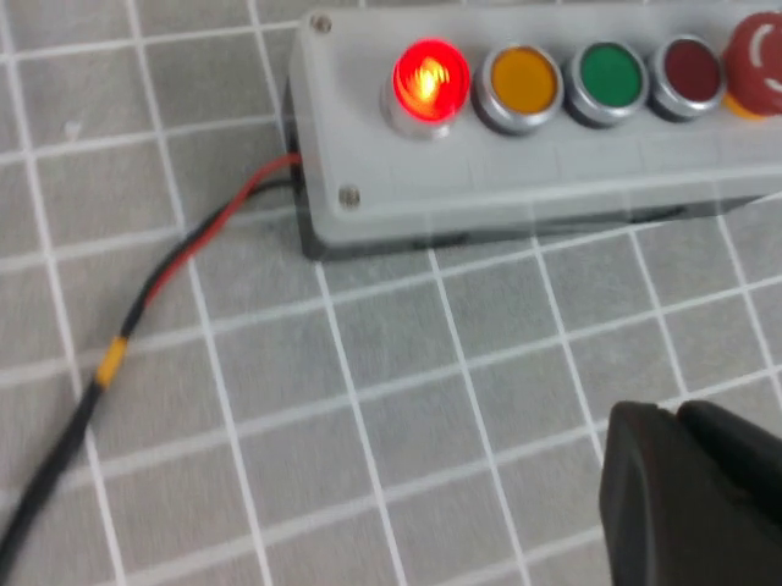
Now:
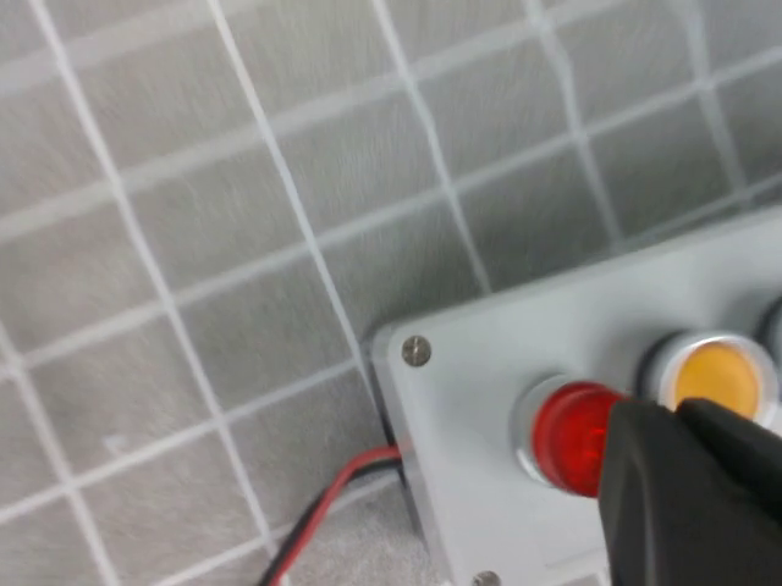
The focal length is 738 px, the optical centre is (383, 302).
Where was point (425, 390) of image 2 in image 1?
[324, 51]
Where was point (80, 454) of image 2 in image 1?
[43, 133]
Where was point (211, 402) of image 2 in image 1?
[156, 119]
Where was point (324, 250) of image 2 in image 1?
[265, 34]
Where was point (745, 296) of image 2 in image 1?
[551, 47]
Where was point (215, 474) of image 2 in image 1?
[149, 173]
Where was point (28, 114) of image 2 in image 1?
out of view
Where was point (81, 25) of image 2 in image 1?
out of view
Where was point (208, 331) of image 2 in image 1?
[164, 68]
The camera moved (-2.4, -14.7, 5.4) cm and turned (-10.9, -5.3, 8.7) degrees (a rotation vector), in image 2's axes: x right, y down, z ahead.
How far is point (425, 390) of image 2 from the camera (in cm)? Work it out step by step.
In image 1: (324, 51)
Lens distortion: small
With the camera's turn undone = (324, 51) rotated by (10.9, 5.3, -8.7) degrees = (339, -108)
Shift in y = -108 − 390 = -498 px
Pixels from centre = -108 − 302 = -410 px
Depth = (focal length × move down − pixels from centre × move ahead) / shift = (738 × (-14.7) − (-410) × 5.4) / (-498) = (-10848.6 − (-2214)) / (-498) = -8634.6 / (-498) = 17.3 cm
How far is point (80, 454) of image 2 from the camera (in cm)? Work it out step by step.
In image 1: (43, 133)
Lens distortion: small
With the camera's turn undone = (43, 133) rotated by (10.9, 5.3, -8.7) degrees = (74, 38)
Shift in y = 38 − 454 = -416 px
Pixels from centre = 38 − 302 = -264 px
Depth = (focal length × move down − pixels from centre × move ahead) / shift = (738 × (-14.7) − (-264) × 5.4) / (-416) = (-10848.6 − (-1425.6)) / (-416) = -9423 / (-416) = 22.7 cm
